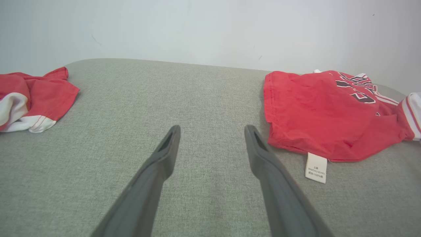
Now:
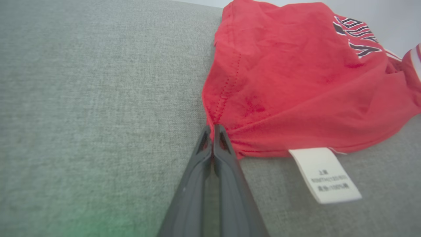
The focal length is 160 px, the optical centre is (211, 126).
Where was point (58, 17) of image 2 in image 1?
[184, 84]
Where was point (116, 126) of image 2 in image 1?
[224, 133]
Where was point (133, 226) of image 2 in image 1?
[236, 168]
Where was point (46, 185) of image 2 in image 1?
[202, 151]
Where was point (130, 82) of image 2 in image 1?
[225, 116]
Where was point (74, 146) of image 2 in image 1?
[209, 139]
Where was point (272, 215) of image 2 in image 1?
[293, 176]
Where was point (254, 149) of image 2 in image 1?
[283, 149]
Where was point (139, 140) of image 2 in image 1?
[234, 139]
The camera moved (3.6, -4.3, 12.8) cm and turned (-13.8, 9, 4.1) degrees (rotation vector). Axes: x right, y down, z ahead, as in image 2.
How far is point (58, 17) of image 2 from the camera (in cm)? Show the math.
In image 1: (184, 84)
Lens distortion: too large to triangulate
Estimated depth ≈ 13.6 cm
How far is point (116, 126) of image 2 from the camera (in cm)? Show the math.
In image 1: (224, 133)
Lens distortion: small
Without the rotation = (224, 133) rotated by (13.8, -9, -4.1) degrees = (198, 94)
Disparity in x = 198 - 116 = 82 px
Pixels from centre = 198 - 211 = -13 px
Depth = (focal length · move right - pixels from centre · move ahead) / disparity = (160 · 3.6 - (-13) · 12.8) / 82 = (576 - (-166.4)) / 82 = 742.4 / 82 = 9.1 cm
